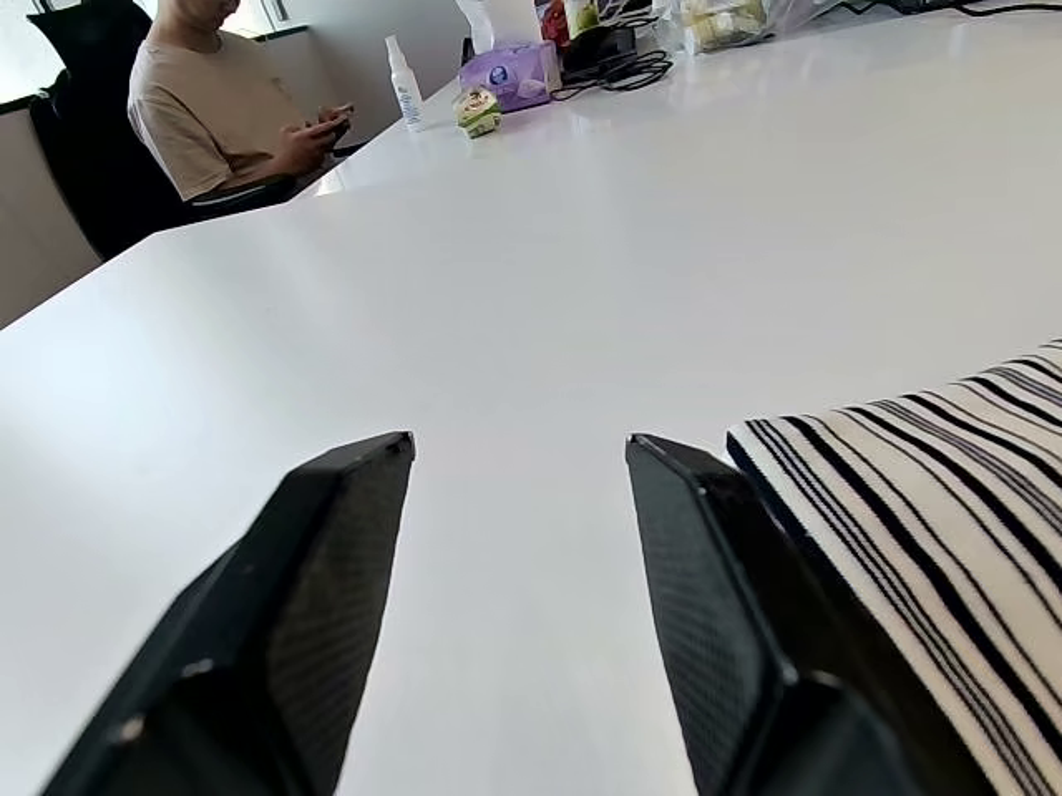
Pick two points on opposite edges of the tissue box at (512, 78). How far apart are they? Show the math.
Physical span ≈ 13.2 cm
Opposite edges: (461, 86), (558, 71)
Span in the image = √((558 − 461)² + (86 − 71)²) = 98 px
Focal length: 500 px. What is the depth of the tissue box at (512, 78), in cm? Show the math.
Distance from the camera = focal length × physical span / span in the image = 500 × 13.2 / 98 = 67.3 cm
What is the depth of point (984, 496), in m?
0.133
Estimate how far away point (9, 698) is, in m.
0.169
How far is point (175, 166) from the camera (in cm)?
103.4
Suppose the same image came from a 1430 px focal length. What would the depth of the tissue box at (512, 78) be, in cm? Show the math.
Distance from the camera = focal length × physical span / span in the image = 1430 × 13.2 / 98 = 192.6 cm
